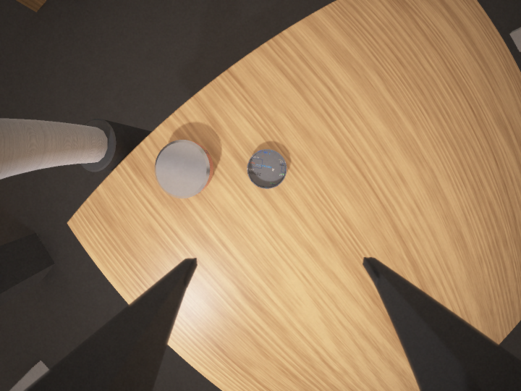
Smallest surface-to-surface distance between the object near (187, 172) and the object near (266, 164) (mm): 51
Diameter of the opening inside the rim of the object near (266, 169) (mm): 56
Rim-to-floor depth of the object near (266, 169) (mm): 11
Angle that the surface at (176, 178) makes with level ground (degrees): 0
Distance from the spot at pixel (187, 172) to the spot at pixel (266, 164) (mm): 118
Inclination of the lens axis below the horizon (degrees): 83
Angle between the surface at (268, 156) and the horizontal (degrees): 0
